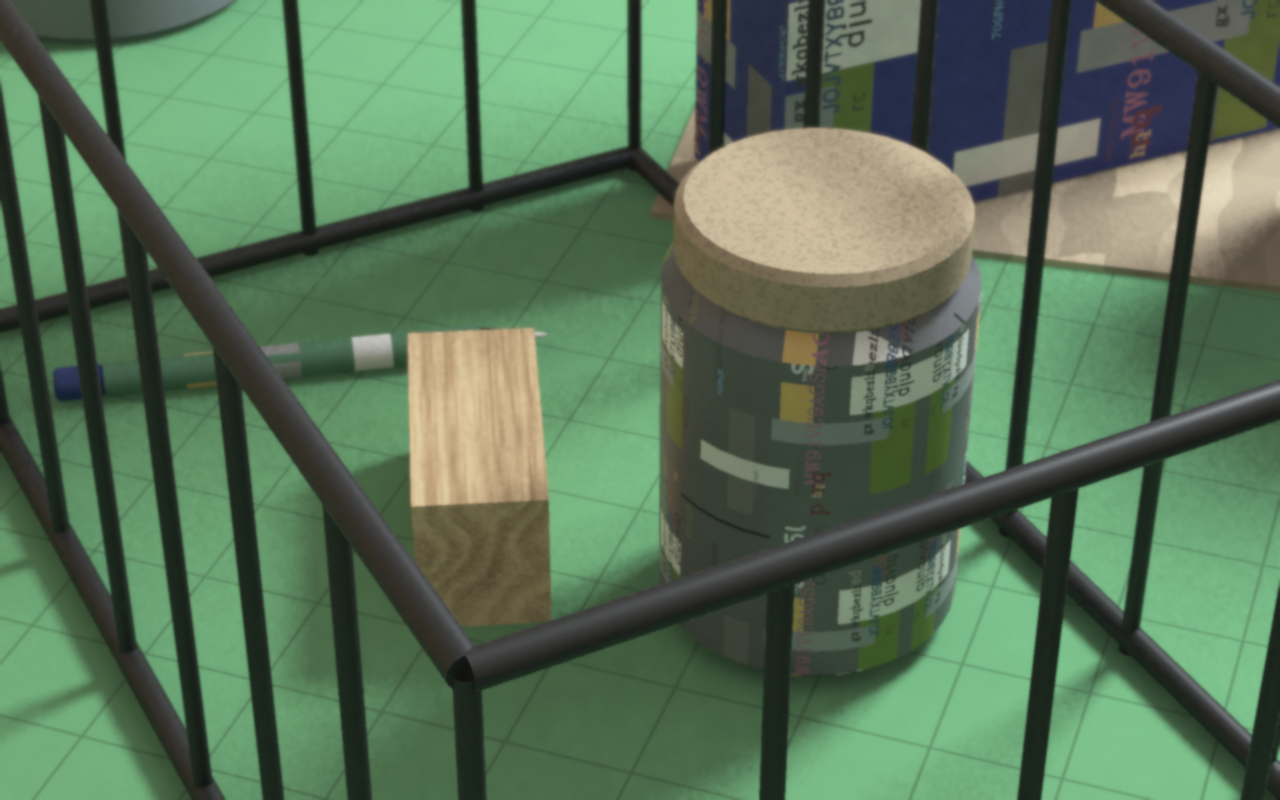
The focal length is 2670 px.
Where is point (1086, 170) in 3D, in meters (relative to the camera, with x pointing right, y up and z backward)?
(0.134, 0.069, -0.803)

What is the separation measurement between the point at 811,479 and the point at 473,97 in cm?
23.1

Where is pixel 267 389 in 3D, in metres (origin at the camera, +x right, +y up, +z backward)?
(-0.061, 0.002, -0.441)

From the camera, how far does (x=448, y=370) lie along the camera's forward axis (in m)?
0.661

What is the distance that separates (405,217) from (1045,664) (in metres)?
0.371

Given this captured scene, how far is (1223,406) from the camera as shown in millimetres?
437

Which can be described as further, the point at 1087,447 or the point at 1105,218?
the point at 1105,218

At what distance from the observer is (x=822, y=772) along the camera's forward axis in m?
0.597

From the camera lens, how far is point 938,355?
0.575m

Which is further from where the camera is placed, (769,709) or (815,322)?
(815,322)

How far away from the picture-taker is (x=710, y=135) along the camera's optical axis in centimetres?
75.5

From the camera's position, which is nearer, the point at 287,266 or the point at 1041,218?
the point at 1041,218

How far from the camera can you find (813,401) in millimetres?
570

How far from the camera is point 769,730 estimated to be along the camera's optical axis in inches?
16.72

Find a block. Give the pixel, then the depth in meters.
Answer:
(480, 474), 0.626 meters

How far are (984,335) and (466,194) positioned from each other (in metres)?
0.160

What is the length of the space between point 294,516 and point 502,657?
294 mm

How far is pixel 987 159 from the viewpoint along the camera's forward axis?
0.784 m
